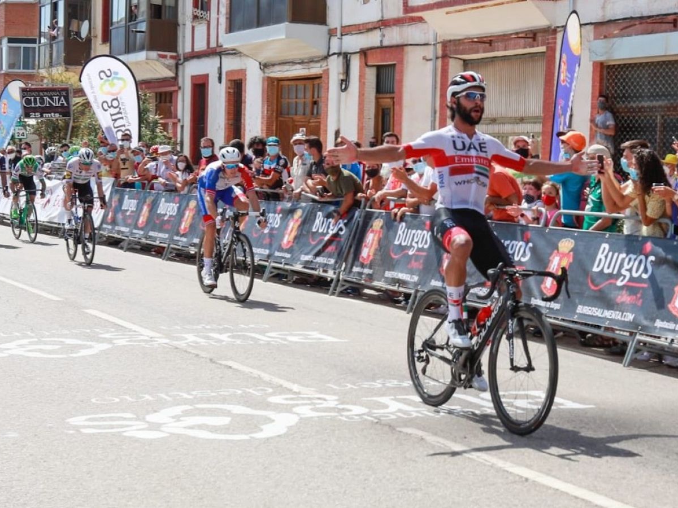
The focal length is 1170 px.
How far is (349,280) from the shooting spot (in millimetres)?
14966

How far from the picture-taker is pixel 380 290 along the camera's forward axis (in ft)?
49.4

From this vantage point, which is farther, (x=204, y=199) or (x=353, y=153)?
(x=204, y=199)

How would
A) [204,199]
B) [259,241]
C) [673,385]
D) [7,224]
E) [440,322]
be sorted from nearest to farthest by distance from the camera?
[440,322] < [673,385] < [204,199] < [259,241] < [7,224]

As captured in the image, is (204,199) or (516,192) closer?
(516,192)

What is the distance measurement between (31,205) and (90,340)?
525 inches

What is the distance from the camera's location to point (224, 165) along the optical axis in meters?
14.0

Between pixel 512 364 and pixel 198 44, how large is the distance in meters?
29.0

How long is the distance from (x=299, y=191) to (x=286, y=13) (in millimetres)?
12691

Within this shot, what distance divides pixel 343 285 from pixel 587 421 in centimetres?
779

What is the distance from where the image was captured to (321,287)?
16030mm

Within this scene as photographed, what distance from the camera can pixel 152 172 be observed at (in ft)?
74.8

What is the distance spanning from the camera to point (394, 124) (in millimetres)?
26137

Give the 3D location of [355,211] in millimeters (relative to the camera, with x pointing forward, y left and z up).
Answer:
(15092, -207, 541)

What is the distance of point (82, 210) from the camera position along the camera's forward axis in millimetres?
19299

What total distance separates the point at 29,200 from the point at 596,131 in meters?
10.9

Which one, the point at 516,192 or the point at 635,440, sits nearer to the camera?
the point at 635,440

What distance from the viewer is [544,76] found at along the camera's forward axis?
72.1 ft

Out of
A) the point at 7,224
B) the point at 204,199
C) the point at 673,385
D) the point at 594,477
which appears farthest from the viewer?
the point at 7,224

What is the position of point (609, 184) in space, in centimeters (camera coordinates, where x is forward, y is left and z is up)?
(1118, -256, 66)

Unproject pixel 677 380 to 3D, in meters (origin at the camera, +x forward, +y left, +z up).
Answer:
(9.69, -2.77, -1.04)

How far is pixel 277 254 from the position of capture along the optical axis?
54.4ft

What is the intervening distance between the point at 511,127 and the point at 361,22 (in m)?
5.93
